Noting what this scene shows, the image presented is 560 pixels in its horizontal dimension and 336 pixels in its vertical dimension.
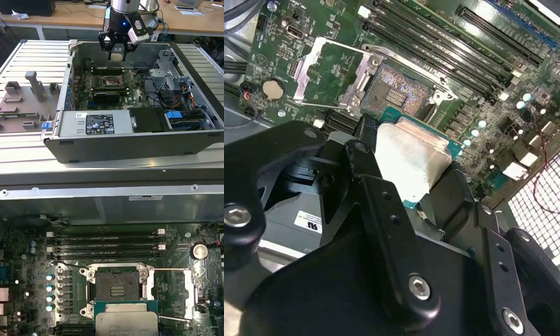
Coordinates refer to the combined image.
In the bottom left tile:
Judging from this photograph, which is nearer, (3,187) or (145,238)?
(3,187)

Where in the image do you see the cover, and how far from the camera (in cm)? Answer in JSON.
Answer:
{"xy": [190, 294], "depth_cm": 29.5}

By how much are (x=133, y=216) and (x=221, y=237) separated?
0.145 m

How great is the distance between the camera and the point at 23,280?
0.305 metres

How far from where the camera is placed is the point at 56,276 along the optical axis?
0.304m

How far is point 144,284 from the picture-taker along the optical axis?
296 millimetres

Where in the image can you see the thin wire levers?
(172, 269)

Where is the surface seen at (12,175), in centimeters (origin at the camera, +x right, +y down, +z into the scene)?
(-7.3, -5.6, 16.0)

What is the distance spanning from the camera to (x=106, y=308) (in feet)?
0.511

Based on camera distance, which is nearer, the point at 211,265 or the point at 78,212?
the point at 78,212

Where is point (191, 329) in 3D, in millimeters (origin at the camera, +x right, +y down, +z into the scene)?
(107, 104, 296)

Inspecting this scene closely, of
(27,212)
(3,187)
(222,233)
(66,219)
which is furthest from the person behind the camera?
(222,233)

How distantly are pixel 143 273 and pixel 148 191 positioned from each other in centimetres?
15.4

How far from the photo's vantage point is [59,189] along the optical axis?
0.160 m

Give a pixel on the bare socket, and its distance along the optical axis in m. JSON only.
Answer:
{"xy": [116, 285], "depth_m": 0.299}

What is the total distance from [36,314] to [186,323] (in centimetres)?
20.3

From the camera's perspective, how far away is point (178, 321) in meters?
0.297

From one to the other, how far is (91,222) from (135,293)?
0.370 feet

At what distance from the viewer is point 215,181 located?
158mm

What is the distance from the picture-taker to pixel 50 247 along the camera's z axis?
0.951 ft
